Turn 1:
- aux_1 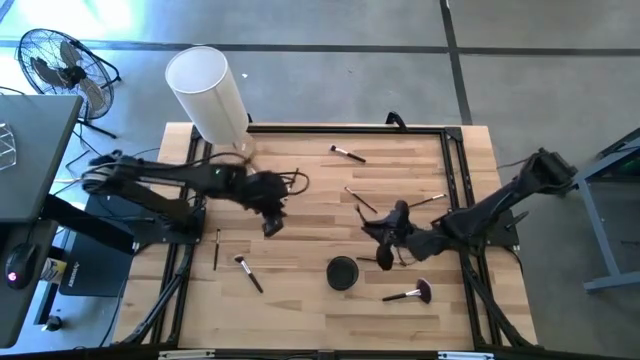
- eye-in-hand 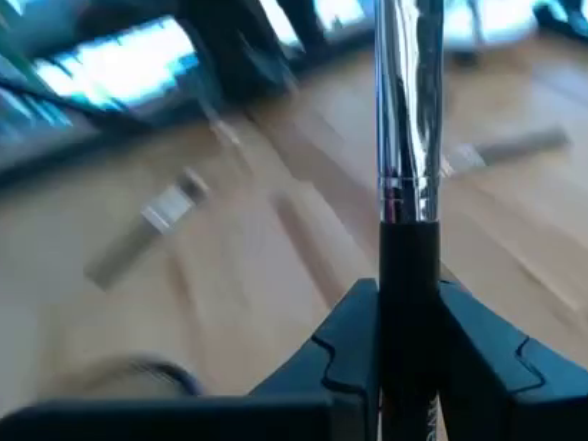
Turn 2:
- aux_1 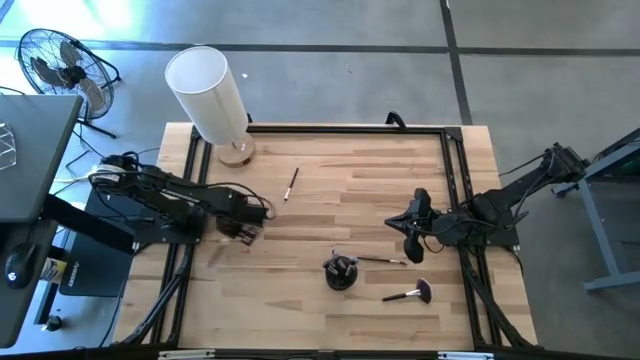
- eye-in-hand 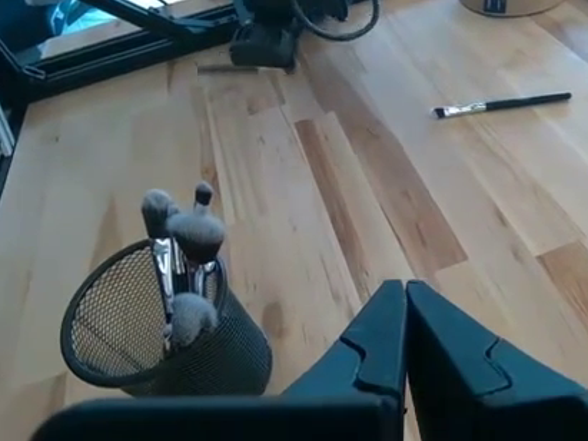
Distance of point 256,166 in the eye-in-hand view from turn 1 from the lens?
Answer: 49.8 centimetres
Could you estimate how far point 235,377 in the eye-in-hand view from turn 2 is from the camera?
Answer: 28.5 centimetres
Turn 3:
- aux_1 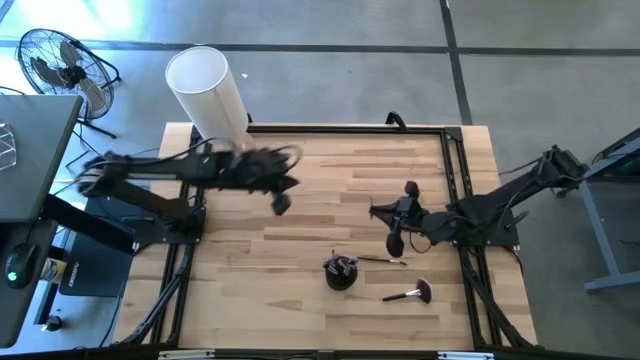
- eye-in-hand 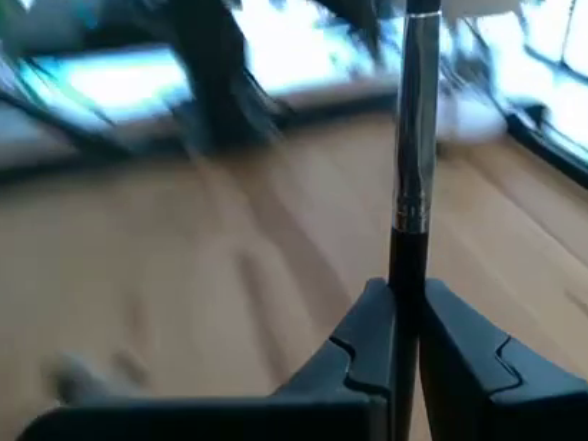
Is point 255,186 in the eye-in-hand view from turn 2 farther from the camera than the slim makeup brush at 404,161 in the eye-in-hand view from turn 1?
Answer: yes
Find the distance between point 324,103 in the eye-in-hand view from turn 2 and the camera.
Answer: 50.5 centimetres
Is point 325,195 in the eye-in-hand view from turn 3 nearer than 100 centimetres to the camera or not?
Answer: yes
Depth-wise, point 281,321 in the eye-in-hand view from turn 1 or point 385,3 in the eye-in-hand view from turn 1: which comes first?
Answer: point 385,3 in the eye-in-hand view from turn 1
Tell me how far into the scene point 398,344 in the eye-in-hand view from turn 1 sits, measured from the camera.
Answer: 8.9 centimetres
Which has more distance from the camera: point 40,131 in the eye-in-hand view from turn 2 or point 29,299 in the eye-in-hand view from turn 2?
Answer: point 40,131 in the eye-in-hand view from turn 2
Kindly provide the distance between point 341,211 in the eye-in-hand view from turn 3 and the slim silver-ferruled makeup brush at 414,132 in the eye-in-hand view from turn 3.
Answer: 43.5 centimetres
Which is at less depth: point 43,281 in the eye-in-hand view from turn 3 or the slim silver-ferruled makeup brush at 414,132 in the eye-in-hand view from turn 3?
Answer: the slim silver-ferruled makeup brush at 414,132 in the eye-in-hand view from turn 3
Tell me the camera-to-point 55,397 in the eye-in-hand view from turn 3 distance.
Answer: 37.8 centimetres
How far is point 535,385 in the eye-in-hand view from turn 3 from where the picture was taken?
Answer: 5.6 centimetres
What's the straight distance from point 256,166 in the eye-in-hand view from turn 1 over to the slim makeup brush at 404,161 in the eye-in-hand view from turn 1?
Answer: 41.6 centimetres
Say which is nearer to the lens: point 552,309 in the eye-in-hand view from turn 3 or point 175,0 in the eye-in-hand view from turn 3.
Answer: point 552,309 in the eye-in-hand view from turn 3
